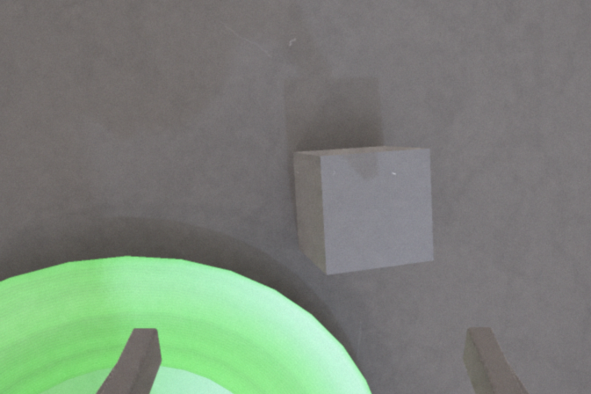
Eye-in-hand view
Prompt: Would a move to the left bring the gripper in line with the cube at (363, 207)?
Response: no

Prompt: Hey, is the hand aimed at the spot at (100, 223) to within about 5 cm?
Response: no

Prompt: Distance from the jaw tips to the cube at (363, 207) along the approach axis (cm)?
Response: 6.7 cm

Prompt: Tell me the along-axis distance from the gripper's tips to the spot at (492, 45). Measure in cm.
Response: 15.7 cm

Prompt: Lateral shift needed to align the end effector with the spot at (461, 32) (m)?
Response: right: 0.077 m

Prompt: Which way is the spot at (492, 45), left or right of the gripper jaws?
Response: right

